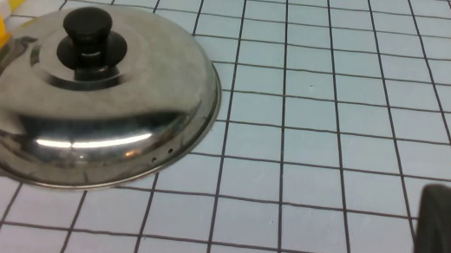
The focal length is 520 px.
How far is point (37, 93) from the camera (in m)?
0.40
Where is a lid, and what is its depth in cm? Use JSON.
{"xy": [96, 96], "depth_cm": 39.9}
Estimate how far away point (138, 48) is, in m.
0.44
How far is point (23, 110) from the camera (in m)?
0.39
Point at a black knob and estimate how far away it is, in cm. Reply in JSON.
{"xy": [92, 48], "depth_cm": 40.9}
